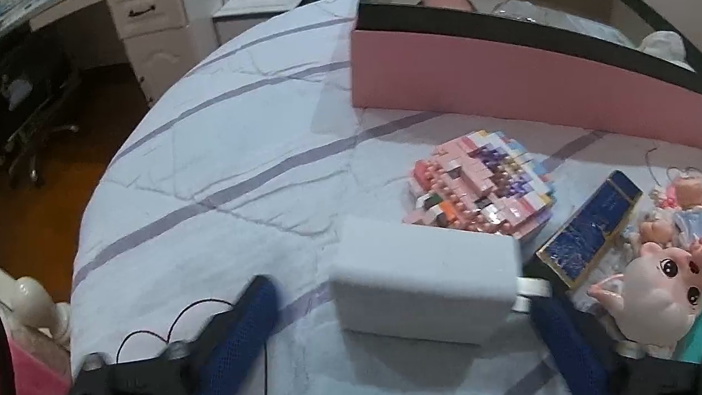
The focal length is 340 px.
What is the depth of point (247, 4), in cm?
89.8
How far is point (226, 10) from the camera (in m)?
0.884
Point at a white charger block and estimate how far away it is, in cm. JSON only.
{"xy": [403, 280], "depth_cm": 7.9}
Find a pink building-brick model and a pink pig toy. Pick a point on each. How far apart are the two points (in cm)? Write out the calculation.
Pink building-brick model: pixel (481, 181), depth ≈ 11.7 cm
Pink pig toy: pixel (659, 300), depth ≈ 8.7 cm
Difference across the image ≈ 7.3 cm
Depth difference = 11.7 - 8.7 = 3.0 cm
Straight-line distance = sqrt(difference across the image^2 + depth difference^2) = sqrt(7.3^2 + 3.0^2) = 7.9 cm
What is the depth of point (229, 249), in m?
0.113
